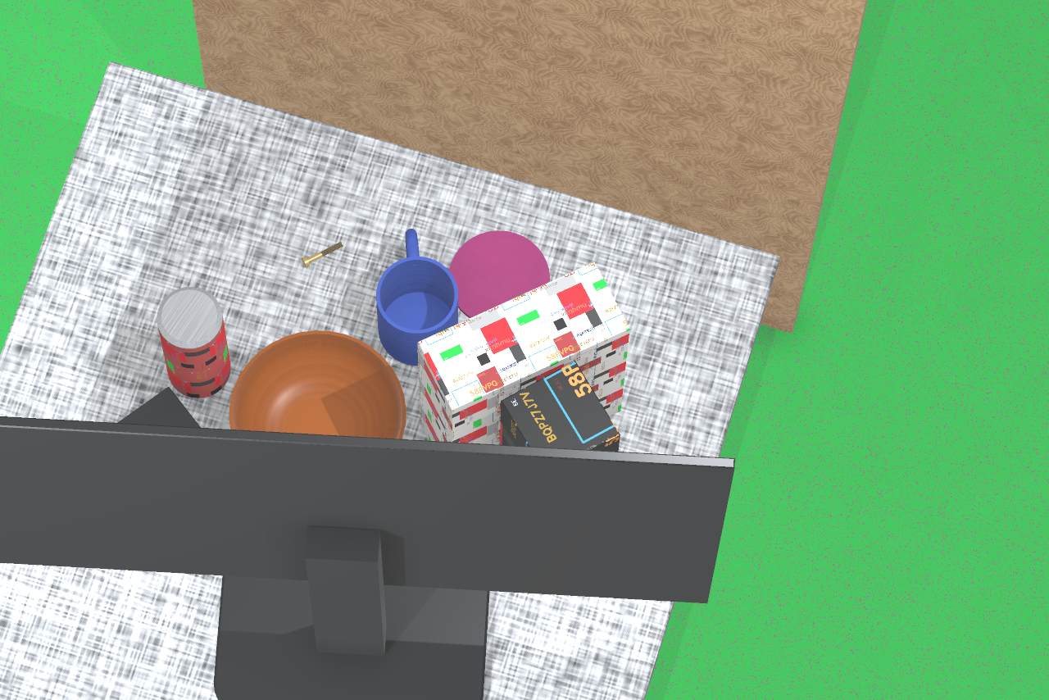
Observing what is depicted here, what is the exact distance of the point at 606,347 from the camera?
3.271 meters

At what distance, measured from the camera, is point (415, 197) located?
3.512 m

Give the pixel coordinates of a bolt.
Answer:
[320, 254]

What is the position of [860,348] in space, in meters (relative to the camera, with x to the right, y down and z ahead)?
(0.344, -0.001, 4.224)

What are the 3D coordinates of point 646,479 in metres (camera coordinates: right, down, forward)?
(0.088, 0.094, 2.971)

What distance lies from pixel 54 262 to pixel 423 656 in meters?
0.468

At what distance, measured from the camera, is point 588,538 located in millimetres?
3115

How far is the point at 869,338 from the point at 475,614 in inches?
37.85

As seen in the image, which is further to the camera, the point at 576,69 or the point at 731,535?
the point at 731,535

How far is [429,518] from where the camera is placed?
3090 millimetres

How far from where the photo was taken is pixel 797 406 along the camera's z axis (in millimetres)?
4203

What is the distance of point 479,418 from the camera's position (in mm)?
3284

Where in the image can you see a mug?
(414, 302)

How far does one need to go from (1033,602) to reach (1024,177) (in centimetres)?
45.9

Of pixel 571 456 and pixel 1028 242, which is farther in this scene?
pixel 1028 242

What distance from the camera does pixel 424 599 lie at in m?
3.384

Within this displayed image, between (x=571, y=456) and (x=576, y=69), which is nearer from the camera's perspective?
(x=571, y=456)

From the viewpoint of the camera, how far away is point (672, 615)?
412.8cm

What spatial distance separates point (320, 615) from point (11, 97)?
1.202 m
